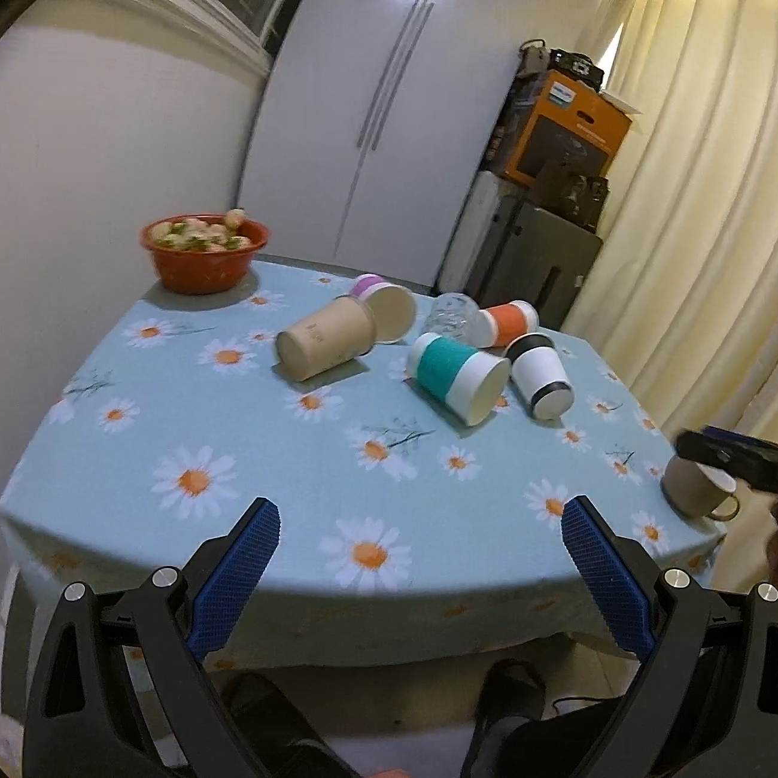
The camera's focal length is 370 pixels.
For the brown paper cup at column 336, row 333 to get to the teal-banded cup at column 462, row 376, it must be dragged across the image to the right.
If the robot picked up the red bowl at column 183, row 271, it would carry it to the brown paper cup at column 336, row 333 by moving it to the right in the frame.
